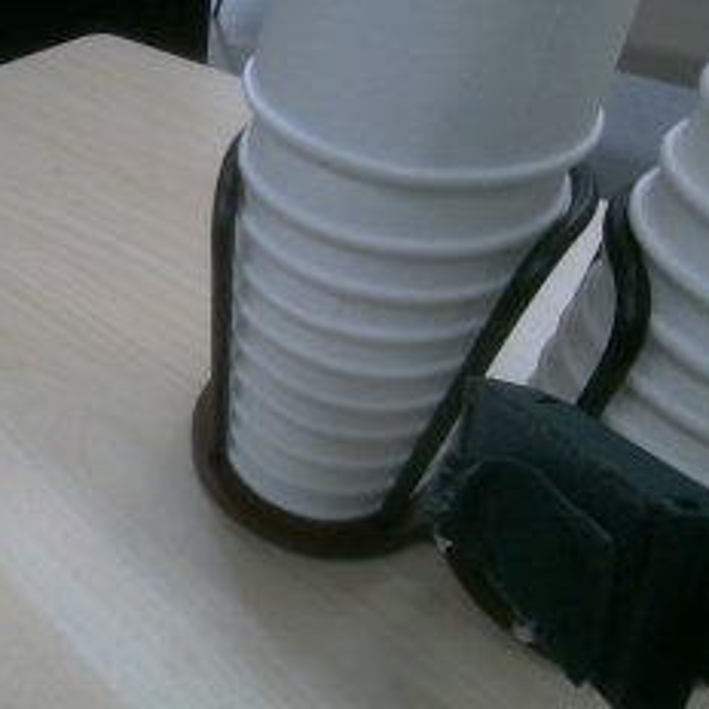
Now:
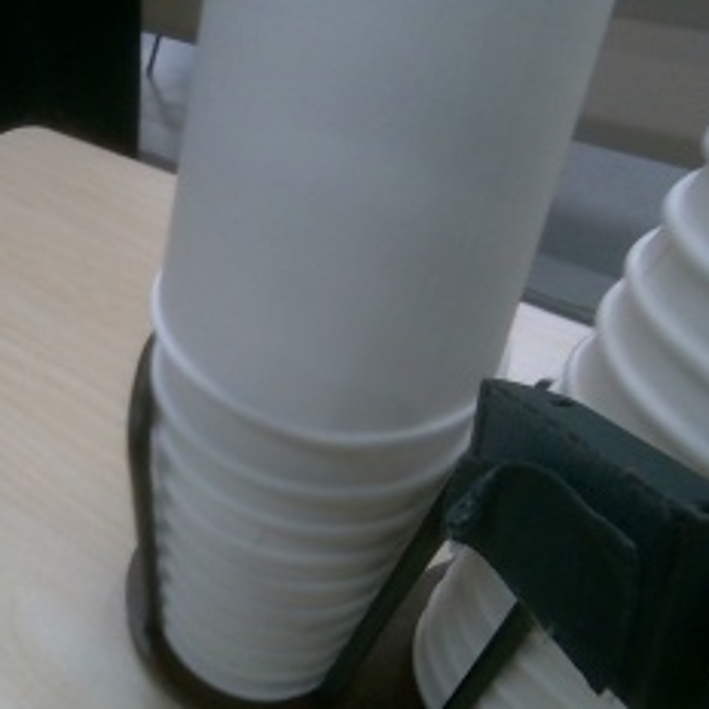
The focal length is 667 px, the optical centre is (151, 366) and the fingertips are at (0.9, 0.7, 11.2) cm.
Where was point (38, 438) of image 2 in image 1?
[109, 303]
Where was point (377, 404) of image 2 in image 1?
[466, 137]
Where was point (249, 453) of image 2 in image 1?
[334, 212]
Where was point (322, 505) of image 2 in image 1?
[404, 263]
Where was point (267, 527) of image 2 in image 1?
[346, 296]
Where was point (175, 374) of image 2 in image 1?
[265, 141]
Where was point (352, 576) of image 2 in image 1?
[427, 360]
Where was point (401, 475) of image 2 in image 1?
[486, 229]
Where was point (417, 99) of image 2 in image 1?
out of view
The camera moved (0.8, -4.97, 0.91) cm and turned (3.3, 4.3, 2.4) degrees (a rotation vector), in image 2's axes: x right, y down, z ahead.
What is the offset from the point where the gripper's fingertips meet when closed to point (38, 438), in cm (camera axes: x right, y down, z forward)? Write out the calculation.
In image 1: (109, 303)
Lens distortion: small
Corrected for the turn = (109, 303) rotated by (-3.3, -4.3, -2.4) degrees = (57, 344)
Disparity in y = 344 - 438 = -94 px
Pixels from centre = 344 - 366 = -22 px
Depth = (focal length * move down - pixels from centre * move ahead) / disparity = (667 * (-4.97) - (-22) * 0.91) / (-94) = (-3314.99 - (-20.02)) / (-94) = -3294.97 / (-94) = 35.1 cm
Right of the camera = (x - centre x) * depth / focal length = (38 - 151) * 35.1 / 667 = -5.9 cm
Down from the camera = (y - centre y) * depth / focal length = (438 - 366) * 35.1 / 667 = 3.8 cm
From the fingertips = (right, down, depth) - fingertips = (-5.9, 3.8, 35.1) - (0.9, 0.7, 11.2) = (-6.8, 3.1, 23.9) cm
Between the fingers? no
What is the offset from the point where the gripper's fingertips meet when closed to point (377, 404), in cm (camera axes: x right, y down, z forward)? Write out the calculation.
In image 1: (466, 137)
Lens distortion: small
Corrected for the turn = (466, 137) rotated by (-3.3, -4.3, -2.4) degrees = (393, 174)
Disparity in y = 174 - 404 = -230 px
Pixels from centre = 174 - 366 = -192 px
Depth = (focal length * move down - pixels from centre * move ahead) / disparity = (667 * (-4.97) - (-192) * 0.91) / (-230) = (-3314.99 - (-174.72)) / (-230) = -3140.27 / (-230) = 13.7 cm
Right of the camera = (x - centre x) * depth / focal length = (377 - 151) * 13.7 / 667 = 4.6 cm
Down from the camera = (y - centre y) * depth / focal length = (404 - 366) * 13.7 / 667 = 0.8 cm
From the fingertips = (right, down, depth) - fingertips = (4.6, 0.8, 13.7) - (0.9, 0.7, 11.2) = (3.7, 0.1, 2.5) cm
Between the fingers? no
